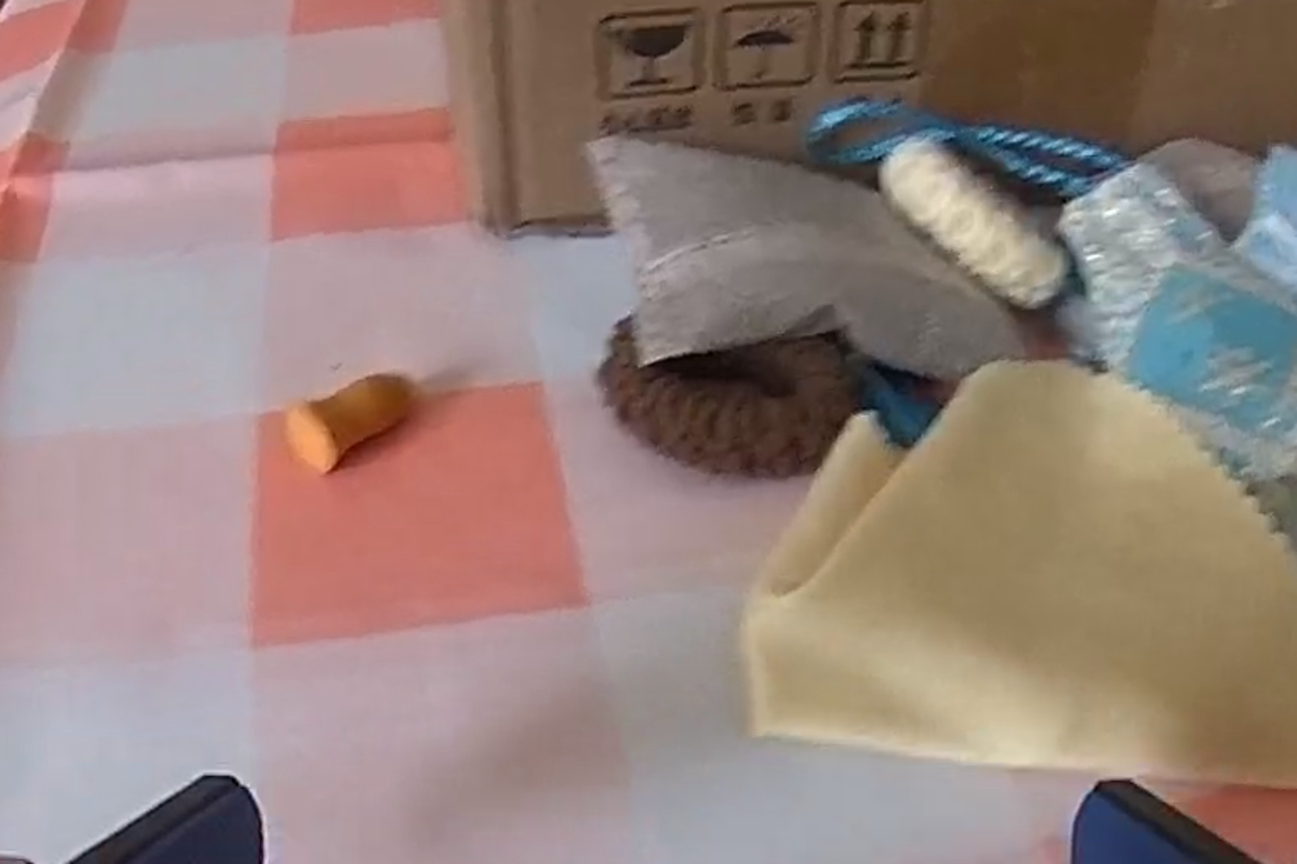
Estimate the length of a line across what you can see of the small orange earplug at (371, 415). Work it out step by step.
Actual size ≈ 2.6 cm
Opposite edges: (289, 448), (423, 395)
Size in the image = √((423 - 289)² + (448 - 395)²) = 144 px
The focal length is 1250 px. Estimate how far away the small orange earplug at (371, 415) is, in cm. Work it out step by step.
Depth = focal length × actual size / size in the image = 1250 × 2.6 / 144 = 22.6 cm
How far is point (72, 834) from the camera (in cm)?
16.0
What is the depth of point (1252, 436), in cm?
19.7
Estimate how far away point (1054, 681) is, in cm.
17.0
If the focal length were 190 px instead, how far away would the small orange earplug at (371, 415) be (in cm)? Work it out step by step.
Depth = focal length × actual size / size in the image = 190 × 2.6 / 144 = 3.4 cm
